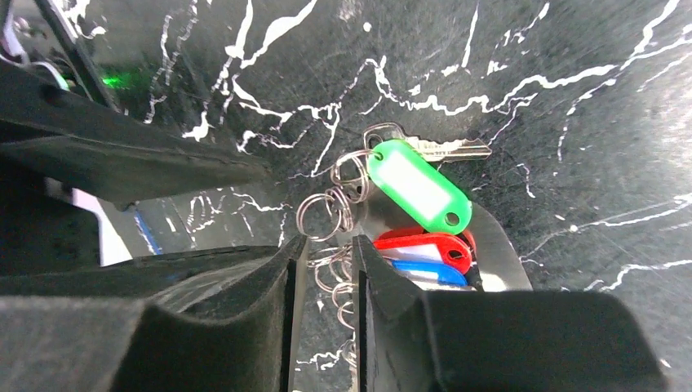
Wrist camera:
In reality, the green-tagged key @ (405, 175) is 2 cm wide.
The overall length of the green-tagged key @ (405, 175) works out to 5 cm.
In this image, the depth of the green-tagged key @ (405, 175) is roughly 14 cm.
